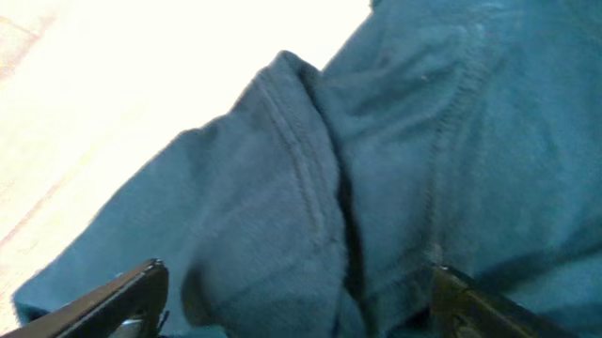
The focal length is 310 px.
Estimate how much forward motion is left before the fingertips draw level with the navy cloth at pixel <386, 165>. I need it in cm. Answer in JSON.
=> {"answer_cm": 6}
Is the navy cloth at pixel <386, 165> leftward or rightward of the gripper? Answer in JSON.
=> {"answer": "right"}
